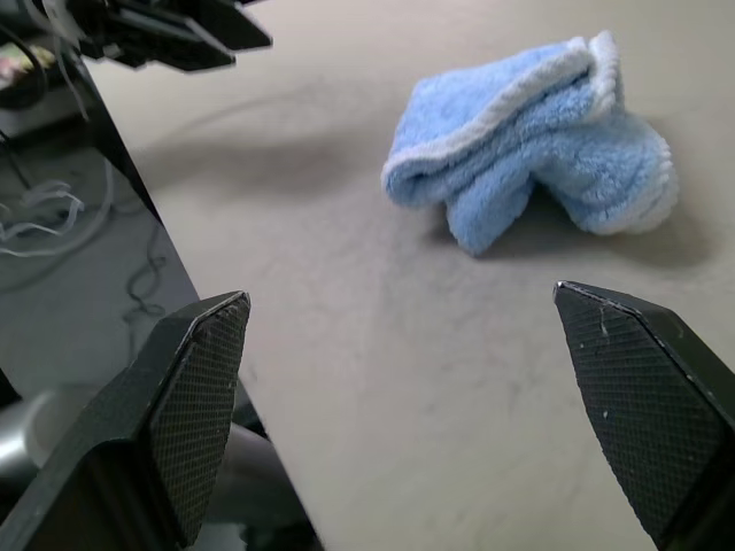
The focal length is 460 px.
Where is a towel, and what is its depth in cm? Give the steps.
Location: (519, 123)
Edge pixels: (387, 192), (646, 125)
Span in pixels = √((646 − 387)² + (192 − 125)²) = 268 px
Real span ≈ 11.2 cm
Distance from the camera = focal length × real span / span in pixels = 460 × 11.2 / 268 = 19.2 cm
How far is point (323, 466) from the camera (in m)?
0.155
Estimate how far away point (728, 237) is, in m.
0.184
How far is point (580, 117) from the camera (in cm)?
17.8
